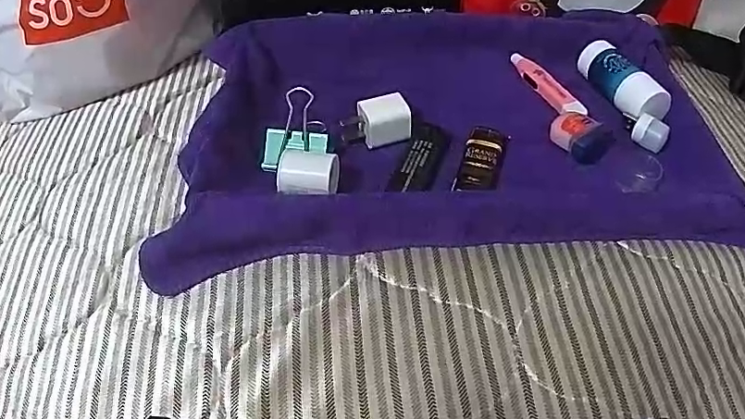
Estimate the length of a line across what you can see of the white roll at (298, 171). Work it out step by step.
Actual span ≈ 3.6 cm
Opposite edges: (276, 171), (338, 171)
Span in pixels = 338 − 276 = 62 px
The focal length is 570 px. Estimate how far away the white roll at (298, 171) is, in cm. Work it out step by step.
Distance = focal length × actual span / span in pixels = 570 × 3.6 / 62 = 33.1 cm
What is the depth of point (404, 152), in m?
0.35
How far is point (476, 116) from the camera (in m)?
0.39
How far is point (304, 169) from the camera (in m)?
0.32
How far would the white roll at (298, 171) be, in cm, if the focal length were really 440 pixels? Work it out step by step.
Distance = focal length × actual span / span in pixels = 440 × 3.6 / 62 = 25.5 cm
